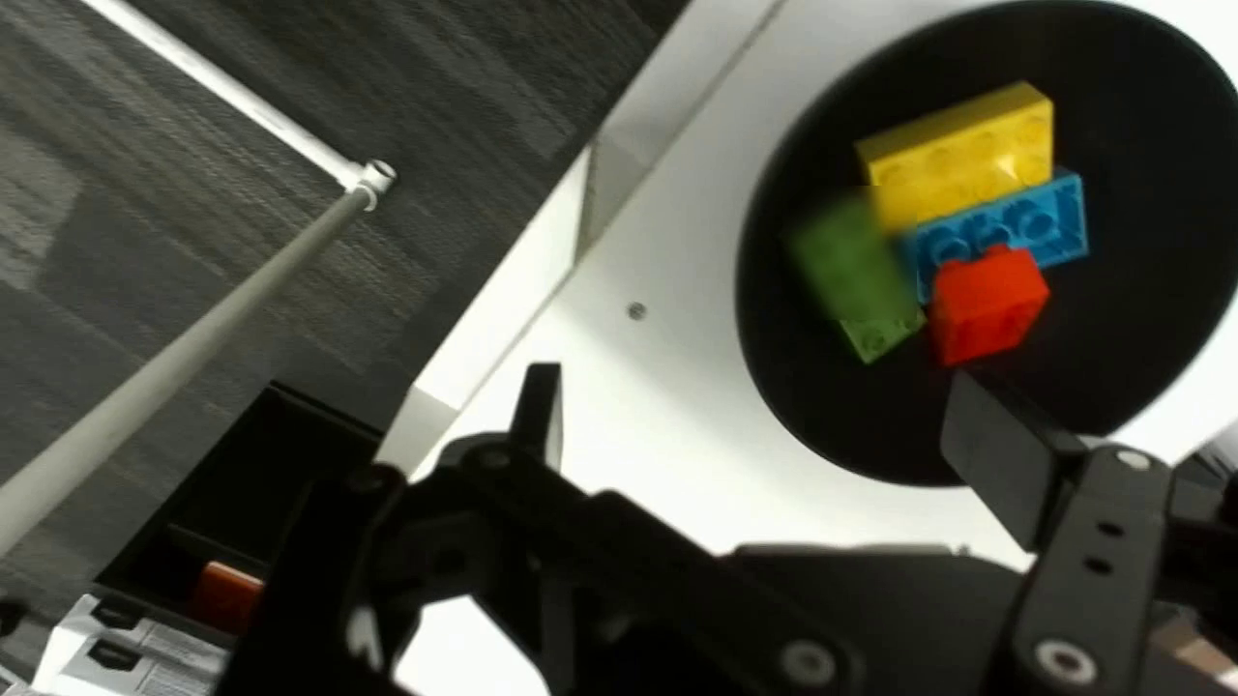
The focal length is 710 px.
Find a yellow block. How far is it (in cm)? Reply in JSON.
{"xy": [966, 159], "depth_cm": 24.9}
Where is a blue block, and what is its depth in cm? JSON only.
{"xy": [1007, 226], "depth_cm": 26.2}
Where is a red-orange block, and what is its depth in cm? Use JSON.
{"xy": [989, 304], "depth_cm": 25.6}
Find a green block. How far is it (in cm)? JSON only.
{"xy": [874, 333], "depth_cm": 28.7}
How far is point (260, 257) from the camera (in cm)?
119.1
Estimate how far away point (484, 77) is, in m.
1.05
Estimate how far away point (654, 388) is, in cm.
33.8
